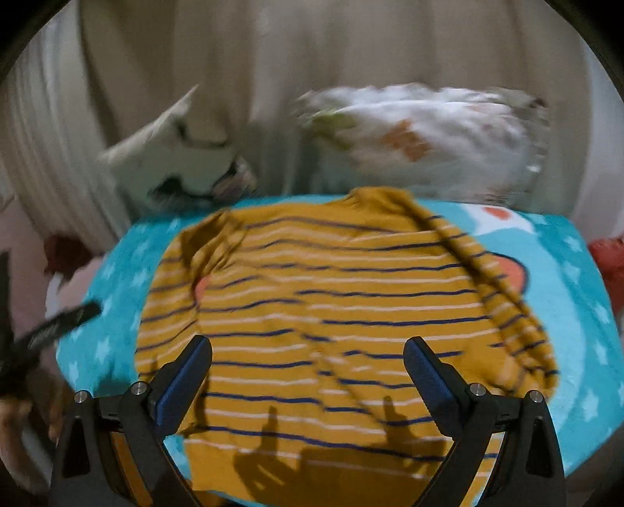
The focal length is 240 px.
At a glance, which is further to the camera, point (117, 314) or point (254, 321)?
point (117, 314)

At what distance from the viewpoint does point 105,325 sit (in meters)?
0.341

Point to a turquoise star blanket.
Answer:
(577, 312)

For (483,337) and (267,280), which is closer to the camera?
(483,337)

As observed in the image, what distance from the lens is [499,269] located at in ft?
0.808

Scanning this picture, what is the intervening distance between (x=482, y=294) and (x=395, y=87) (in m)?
0.354

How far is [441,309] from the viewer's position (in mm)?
264

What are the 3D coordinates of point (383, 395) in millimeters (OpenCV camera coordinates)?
(74, 126, 207)

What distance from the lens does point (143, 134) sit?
338 millimetres

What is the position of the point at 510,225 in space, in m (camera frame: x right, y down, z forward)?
(0.377, -0.079, 0.329)

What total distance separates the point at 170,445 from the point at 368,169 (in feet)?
1.723

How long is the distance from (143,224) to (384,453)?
2.364ft

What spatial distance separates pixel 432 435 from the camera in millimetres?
166

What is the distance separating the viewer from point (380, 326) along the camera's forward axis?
267mm

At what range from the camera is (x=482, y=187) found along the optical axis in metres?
0.362

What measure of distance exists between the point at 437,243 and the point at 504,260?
126mm

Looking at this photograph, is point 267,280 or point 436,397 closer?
point 436,397

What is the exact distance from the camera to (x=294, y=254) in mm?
355
